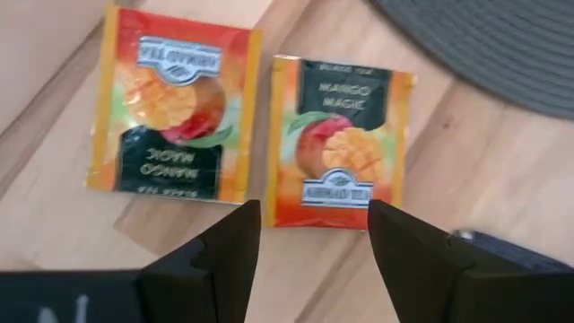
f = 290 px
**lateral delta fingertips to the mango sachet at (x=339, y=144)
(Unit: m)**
right by 0.013 m

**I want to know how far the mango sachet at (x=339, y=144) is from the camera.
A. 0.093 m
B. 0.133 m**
B

